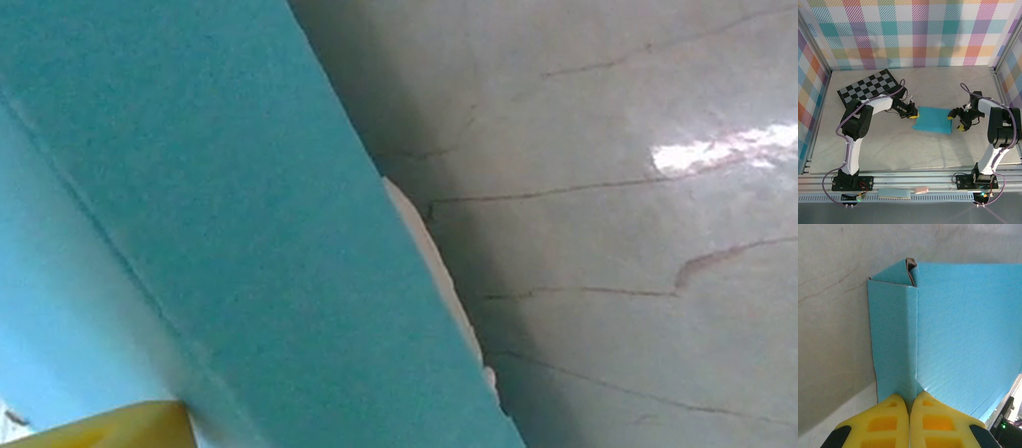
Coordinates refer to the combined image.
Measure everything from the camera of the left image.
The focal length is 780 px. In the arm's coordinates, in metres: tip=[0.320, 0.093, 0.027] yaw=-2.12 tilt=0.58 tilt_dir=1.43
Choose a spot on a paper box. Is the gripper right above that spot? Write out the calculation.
Paper box: at (161, 163)
Where the gripper would land: (570, 326)
Error right in the picture ≈ -0.028 m
Error up in the picture ≈ 0.042 m
Picture right, in the arm's axes = (cos(yaw), sin(yaw)) = (cos(-2.12), sin(-2.12)) = (-0.522, -0.853)
Picture up, in the arm's axes = (-sin(yaw), cos(yaw)) = (0.853, -0.522)
Move = error right × picture right + error up × picture up = -0.028 × (-0.522, -0.853) + 0.042 × (0.853, -0.522) = (0.050, 0.002) m
Target = tip + move = (0.320, 0.093) + (0.050, 0.002) = (0.370, 0.095) m
Length of the move = √(0.050² + 0.002²) = 0.050 m
Lined up (within 0.02 m)? 0.050 ≥ 0.02, so no
